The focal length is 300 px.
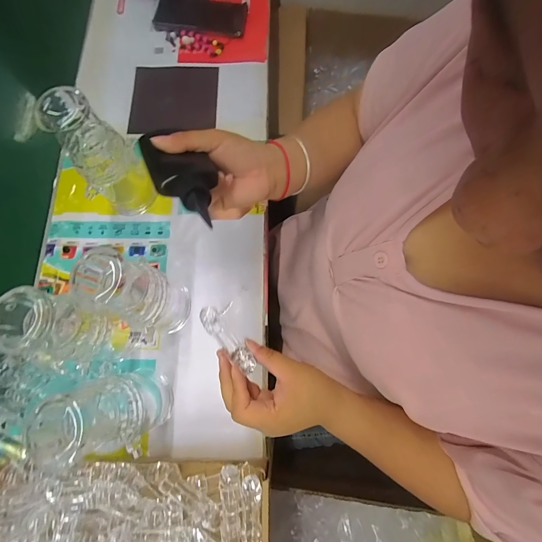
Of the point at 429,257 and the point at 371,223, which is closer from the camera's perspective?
the point at 429,257

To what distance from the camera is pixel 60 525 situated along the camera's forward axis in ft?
1.01

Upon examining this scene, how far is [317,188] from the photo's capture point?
1.321 feet

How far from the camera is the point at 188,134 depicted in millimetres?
279

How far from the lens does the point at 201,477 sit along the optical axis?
360 millimetres

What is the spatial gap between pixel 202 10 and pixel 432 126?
1.800ft

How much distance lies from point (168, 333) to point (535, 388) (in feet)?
1.26

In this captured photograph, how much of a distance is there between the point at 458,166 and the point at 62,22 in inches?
34.57

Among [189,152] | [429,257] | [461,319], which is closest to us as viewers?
[461,319]

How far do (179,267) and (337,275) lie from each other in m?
0.24

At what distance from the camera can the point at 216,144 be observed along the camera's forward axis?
0.938 feet

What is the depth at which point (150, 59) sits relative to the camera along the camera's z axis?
53.8 centimetres

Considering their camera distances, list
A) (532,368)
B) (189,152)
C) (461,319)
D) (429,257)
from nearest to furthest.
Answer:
(532,368) < (461,319) < (429,257) < (189,152)

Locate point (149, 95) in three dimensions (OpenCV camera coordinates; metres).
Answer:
(-0.212, -0.305, 0.523)

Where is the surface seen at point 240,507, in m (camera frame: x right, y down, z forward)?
(-0.036, 0.273, 0.347)

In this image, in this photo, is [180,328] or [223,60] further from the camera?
[223,60]

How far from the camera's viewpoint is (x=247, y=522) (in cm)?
34.3

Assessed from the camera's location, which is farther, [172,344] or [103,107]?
[103,107]

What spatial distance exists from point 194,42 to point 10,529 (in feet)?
2.38

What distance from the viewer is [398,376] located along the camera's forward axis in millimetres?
278

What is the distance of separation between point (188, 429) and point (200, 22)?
27.43 inches

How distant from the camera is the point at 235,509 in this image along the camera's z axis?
0.34 metres

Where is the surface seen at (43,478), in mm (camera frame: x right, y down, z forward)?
(-236, 215, 312)
